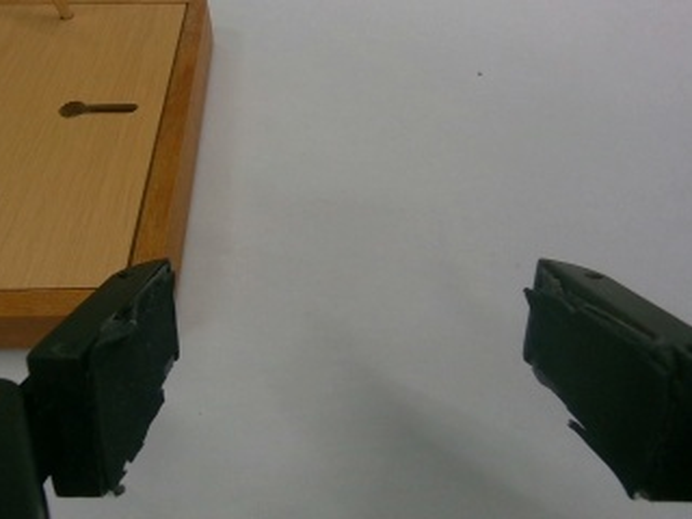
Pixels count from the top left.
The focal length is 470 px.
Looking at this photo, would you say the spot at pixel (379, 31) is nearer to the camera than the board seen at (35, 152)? No
